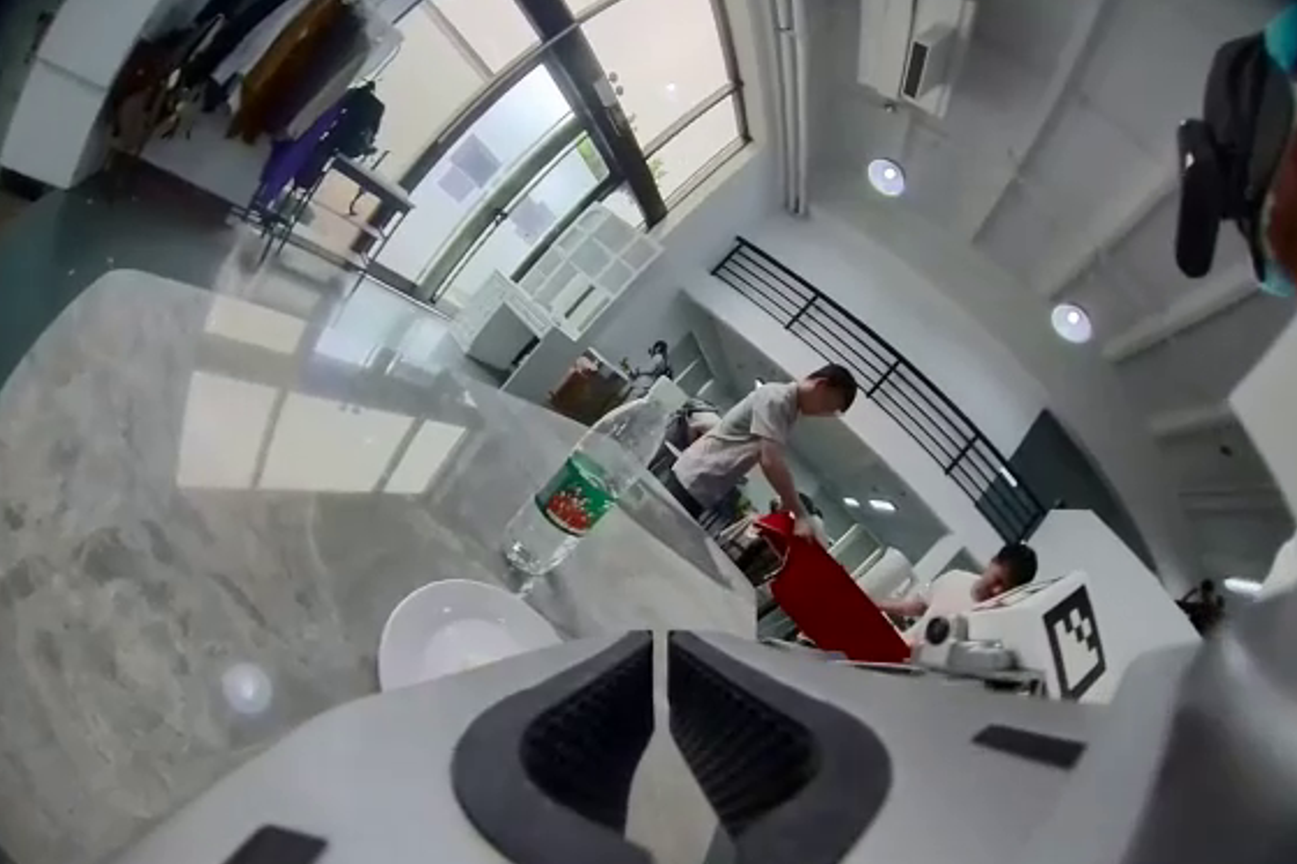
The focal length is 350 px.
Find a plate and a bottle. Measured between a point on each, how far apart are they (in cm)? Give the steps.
Plate: at (452, 624), depth ≈ 22.0 cm
Bottle: at (612, 455), depth ≈ 30.7 cm
Gap across the image ≈ 16.5 cm
Depth gap = 30.7 − 22.0 = 8.7 cm
Distance = √(gap across the image² + depth gap²) = √(16.5² + 8.7²) = 18.7 cm
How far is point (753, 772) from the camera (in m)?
0.06
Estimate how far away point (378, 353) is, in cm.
40.3
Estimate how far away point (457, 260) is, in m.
2.76
